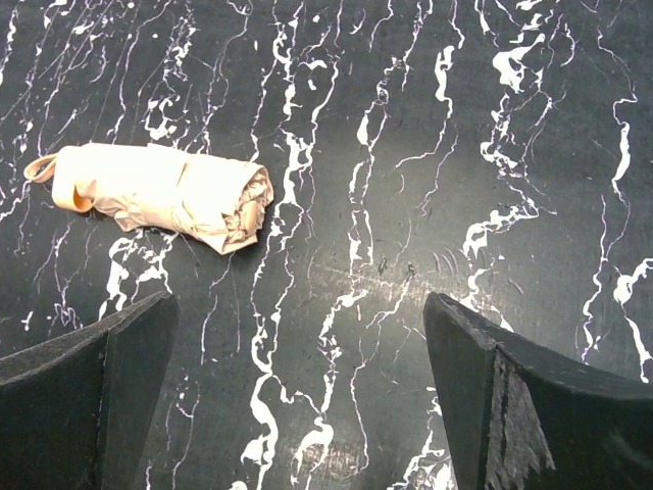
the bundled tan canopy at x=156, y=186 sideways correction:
10.9 centimeters to the left
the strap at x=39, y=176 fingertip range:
34.3 centimeters
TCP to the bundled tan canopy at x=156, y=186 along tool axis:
15.8 centimeters
